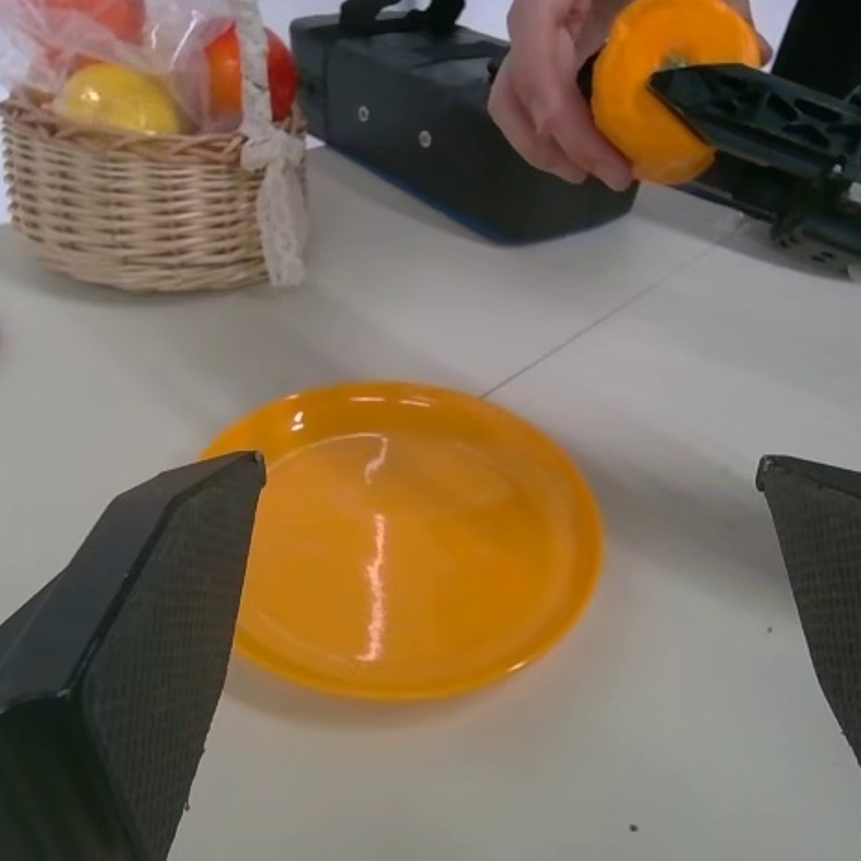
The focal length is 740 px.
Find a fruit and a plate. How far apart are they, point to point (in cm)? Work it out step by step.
Fruit: at (108, 95), depth ≈ 43.2 cm
Plate: at (429, 542), depth ≈ 34.1 cm
Gap in the image plane ≈ 31.7 cm
Depth gap = 43.2 - 34.1 = 9.1 cm
Total distance = √(gap in the image plane² + depth gap²) = √(31.7² + 9.1²) = 33.0 cm
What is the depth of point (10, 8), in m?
0.406
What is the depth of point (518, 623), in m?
0.305
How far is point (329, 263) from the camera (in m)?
0.554
